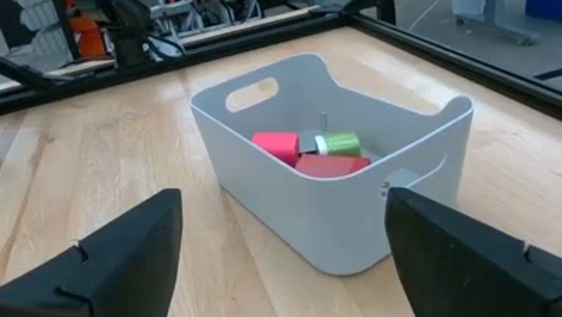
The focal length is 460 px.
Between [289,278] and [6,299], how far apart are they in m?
0.261

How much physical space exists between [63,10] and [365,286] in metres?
2.816

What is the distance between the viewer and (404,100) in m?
0.502

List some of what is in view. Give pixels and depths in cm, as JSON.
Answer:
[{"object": "smooth matt grey plastic bin", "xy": [342, 204], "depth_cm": 25.8}]

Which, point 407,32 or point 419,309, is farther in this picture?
point 407,32

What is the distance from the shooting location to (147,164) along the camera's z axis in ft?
1.518

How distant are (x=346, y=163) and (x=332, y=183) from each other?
0.113 m

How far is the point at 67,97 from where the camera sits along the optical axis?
68.1 cm

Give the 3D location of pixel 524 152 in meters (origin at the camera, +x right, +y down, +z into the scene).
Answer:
(0.198, -0.006, 0.390)

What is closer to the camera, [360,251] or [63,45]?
[360,251]

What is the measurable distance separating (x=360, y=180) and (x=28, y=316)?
8.65 inches

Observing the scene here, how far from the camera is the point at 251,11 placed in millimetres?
2444

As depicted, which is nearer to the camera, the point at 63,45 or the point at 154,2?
the point at 154,2

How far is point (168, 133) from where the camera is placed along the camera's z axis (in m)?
0.518

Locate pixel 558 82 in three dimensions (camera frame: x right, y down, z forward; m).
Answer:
(1.399, -0.391, 2.402)

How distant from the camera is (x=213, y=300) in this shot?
29.6 cm

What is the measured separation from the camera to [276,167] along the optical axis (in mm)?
279

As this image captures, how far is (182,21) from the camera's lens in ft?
7.703
